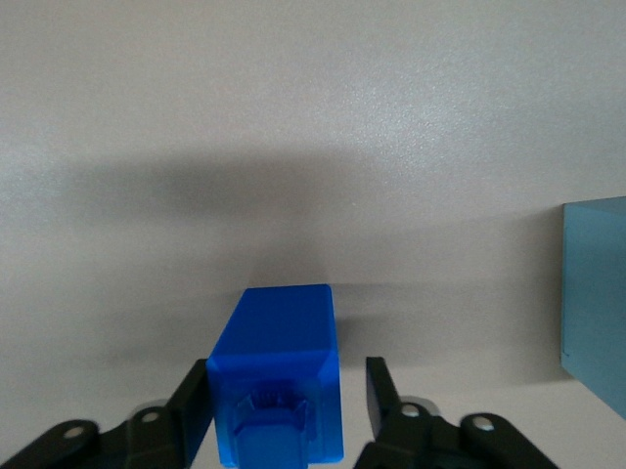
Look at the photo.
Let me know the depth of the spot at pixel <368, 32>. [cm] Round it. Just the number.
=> 17
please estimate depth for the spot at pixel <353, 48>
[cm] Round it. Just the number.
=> 17
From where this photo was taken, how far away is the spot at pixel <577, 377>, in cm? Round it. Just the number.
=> 19
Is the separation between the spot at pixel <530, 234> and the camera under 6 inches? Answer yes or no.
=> No.
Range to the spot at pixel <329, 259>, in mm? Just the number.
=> 194
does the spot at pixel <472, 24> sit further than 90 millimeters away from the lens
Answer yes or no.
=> Yes.
